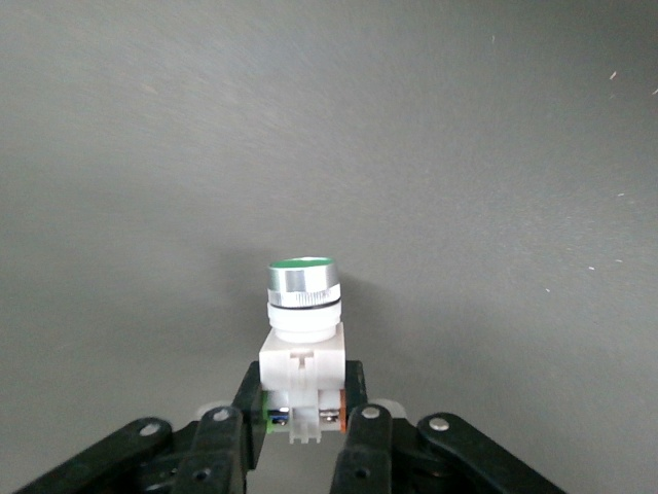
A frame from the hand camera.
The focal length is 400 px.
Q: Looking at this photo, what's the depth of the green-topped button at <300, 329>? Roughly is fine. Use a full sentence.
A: The green-topped button at <300, 329> has a depth from the camera of 140 mm.
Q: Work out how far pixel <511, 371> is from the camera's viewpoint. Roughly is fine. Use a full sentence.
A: The scene depth at pixel <511, 371> is 211 mm.
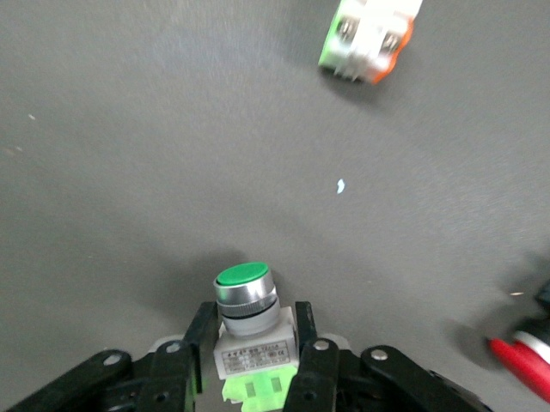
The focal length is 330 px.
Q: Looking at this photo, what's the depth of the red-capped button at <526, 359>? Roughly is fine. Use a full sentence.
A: The red-capped button at <526, 359> has a depth from the camera of 163 mm.
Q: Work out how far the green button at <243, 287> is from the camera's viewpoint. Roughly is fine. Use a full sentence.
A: The scene depth at the green button at <243, 287> is 144 mm.
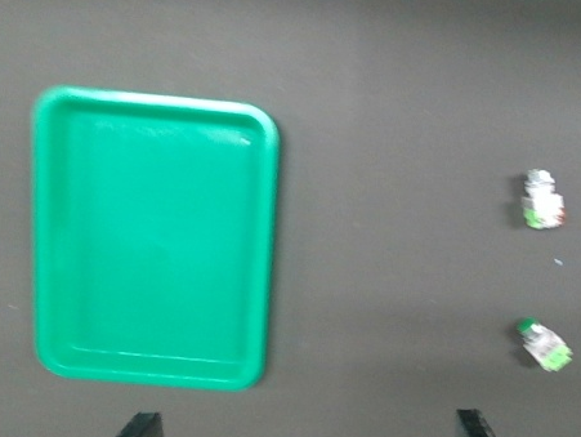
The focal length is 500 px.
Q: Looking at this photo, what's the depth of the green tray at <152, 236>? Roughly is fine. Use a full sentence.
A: The green tray at <152, 236> has a depth from the camera of 608 mm.
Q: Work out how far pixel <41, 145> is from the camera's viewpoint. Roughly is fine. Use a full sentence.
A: The scene depth at pixel <41, 145> is 581 mm.
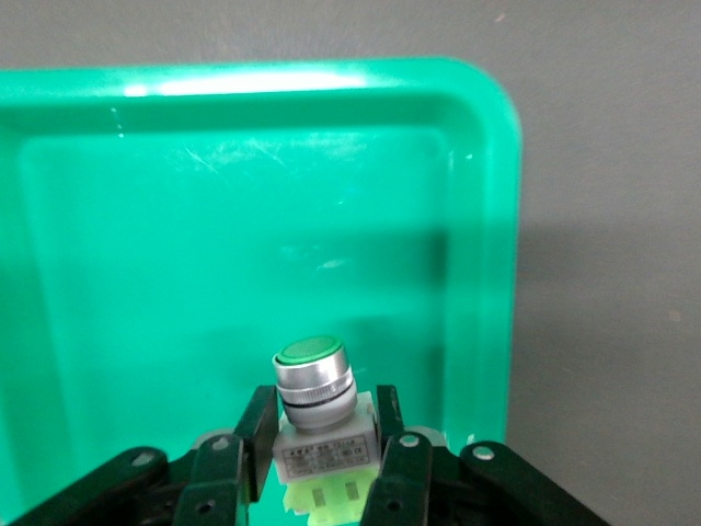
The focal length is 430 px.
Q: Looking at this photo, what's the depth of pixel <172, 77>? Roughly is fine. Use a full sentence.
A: Pixel <172, 77> has a depth from the camera of 175 mm.
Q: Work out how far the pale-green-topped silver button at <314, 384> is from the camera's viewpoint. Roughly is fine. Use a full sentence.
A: The scene depth at the pale-green-topped silver button at <314, 384> is 141 mm.
